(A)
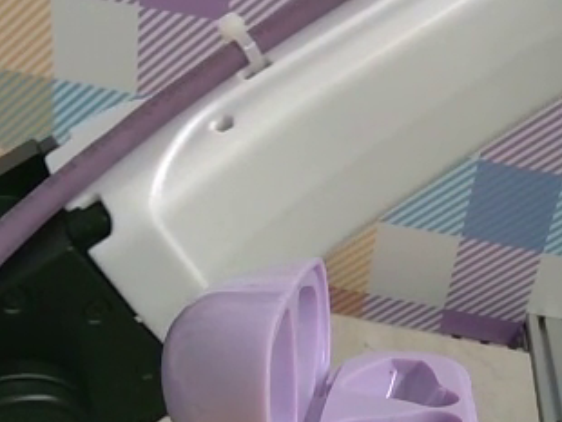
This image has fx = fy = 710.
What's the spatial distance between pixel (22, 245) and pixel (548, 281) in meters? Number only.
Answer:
0.656
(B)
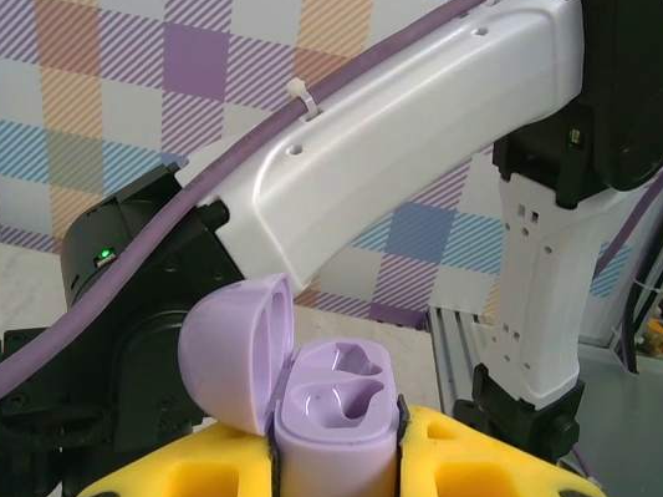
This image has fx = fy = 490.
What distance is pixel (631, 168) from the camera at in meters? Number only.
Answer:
0.251
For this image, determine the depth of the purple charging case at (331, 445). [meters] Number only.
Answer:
0.071
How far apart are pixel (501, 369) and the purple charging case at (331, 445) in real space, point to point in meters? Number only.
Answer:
0.359
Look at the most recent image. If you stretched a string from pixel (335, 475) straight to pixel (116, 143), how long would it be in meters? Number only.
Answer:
0.744
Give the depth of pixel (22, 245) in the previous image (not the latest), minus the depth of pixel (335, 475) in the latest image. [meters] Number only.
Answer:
0.101
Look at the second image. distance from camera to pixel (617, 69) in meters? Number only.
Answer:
0.209
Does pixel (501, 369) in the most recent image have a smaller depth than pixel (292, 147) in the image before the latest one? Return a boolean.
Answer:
false
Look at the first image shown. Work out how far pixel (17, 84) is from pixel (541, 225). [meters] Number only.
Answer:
0.559
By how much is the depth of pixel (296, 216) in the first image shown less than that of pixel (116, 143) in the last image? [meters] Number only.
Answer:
0.531
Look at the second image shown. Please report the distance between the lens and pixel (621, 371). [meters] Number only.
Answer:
0.710
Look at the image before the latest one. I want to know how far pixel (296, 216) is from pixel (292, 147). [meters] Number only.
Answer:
0.019
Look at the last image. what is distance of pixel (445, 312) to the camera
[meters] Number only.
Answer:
0.769
